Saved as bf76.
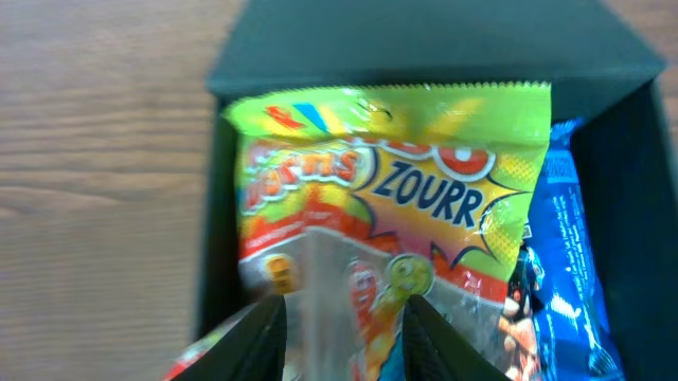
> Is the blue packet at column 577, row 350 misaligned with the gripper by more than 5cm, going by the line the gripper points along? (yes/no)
yes
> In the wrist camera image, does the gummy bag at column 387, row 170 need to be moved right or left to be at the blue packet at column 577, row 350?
right
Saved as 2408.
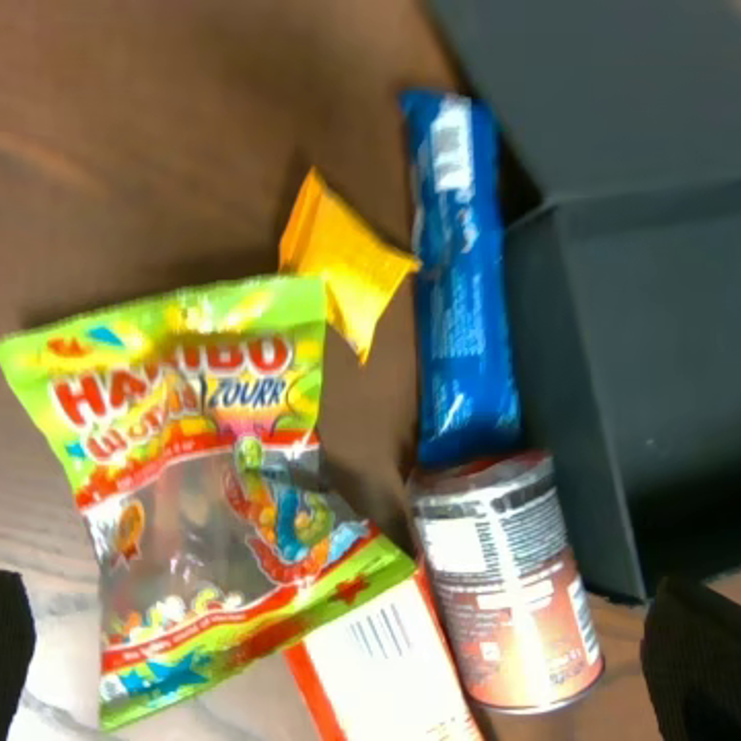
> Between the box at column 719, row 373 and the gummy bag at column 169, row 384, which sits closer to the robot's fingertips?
the gummy bag
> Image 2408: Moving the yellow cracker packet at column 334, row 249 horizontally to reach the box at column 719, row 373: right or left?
right
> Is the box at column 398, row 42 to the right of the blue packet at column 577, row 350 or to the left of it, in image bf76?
left
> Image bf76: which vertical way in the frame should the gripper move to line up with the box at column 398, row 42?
up
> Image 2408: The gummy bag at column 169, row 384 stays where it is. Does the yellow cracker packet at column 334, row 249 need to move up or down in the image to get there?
down
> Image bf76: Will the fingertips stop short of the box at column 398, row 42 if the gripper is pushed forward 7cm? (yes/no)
yes
